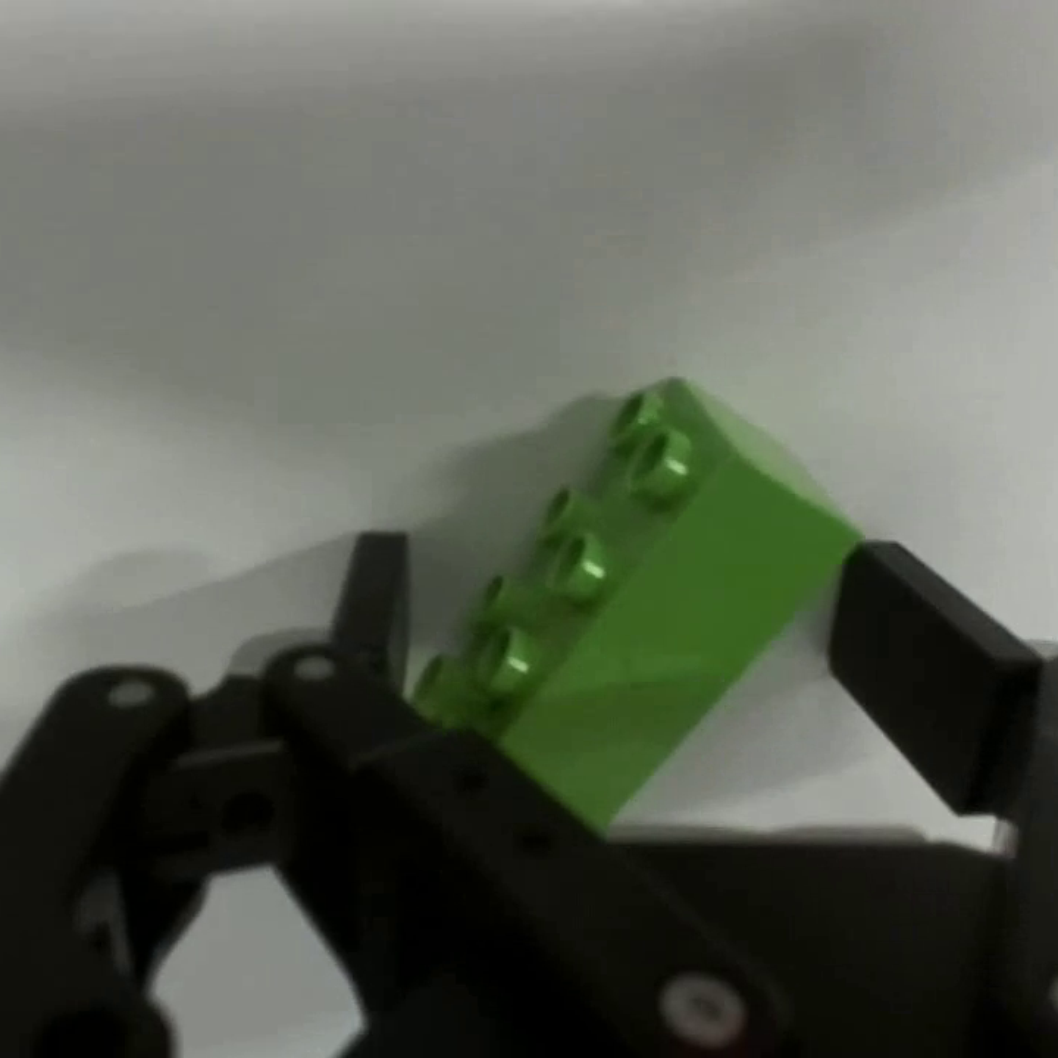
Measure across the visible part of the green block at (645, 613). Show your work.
Actual size ≈ 3.3 cm
Edges: (538, 533), (736, 681)
Apparent size = √((736 - 538)² + (681 - 533)²) = 247 px
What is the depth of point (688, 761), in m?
0.17
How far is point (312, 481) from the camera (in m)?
0.15
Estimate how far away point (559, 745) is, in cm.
13.8
